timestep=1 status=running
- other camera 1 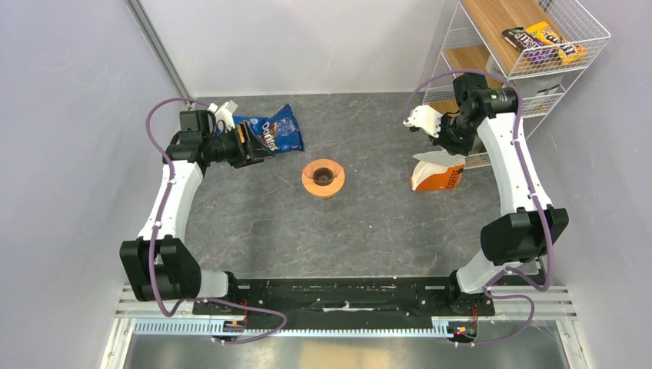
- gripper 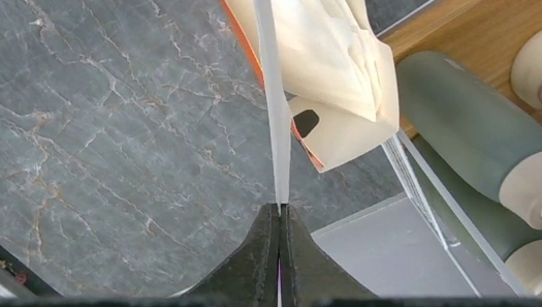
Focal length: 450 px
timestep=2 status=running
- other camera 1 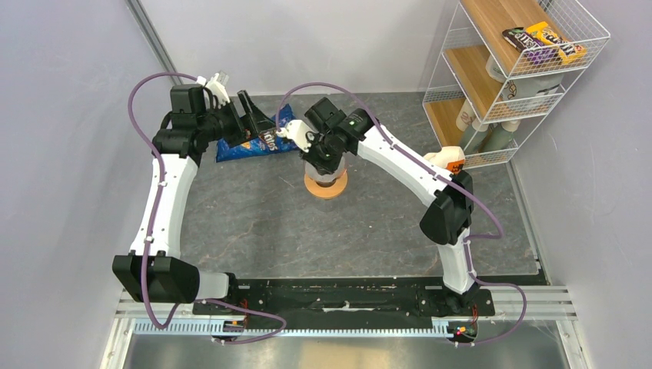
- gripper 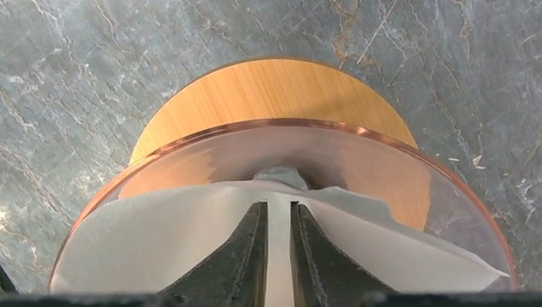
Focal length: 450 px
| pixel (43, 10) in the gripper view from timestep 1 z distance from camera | 305 mm |
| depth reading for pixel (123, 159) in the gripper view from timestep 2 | 322 mm |
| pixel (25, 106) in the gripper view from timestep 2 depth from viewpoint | 310 mm |
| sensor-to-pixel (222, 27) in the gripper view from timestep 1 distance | 338 mm |
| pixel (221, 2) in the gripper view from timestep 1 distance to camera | 326 mm |
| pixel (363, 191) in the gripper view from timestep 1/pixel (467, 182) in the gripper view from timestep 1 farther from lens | pixel (363, 191) in the gripper view from timestep 1 |
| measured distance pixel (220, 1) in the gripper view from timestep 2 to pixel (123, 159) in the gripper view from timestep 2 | 130 mm |
